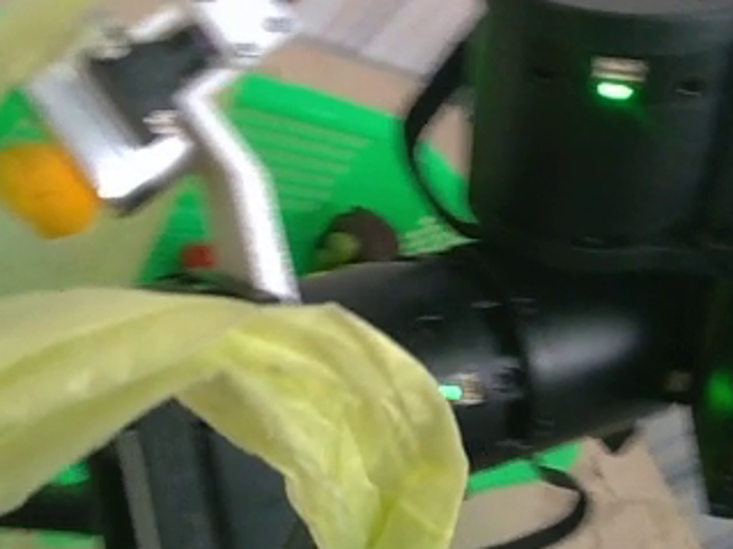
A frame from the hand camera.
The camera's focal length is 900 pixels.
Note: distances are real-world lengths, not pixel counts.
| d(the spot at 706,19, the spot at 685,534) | 69.6 cm |
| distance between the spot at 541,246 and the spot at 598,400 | 4.2 cm |
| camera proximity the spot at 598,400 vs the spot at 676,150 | the spot at 676,150 |
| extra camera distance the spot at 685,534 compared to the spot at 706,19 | 60.9 cm |
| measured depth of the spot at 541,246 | 20.0 cm |
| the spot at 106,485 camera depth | 16.6 cm |
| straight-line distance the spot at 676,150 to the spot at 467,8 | 80.3 cm |
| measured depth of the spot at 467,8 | 94.0 cm |
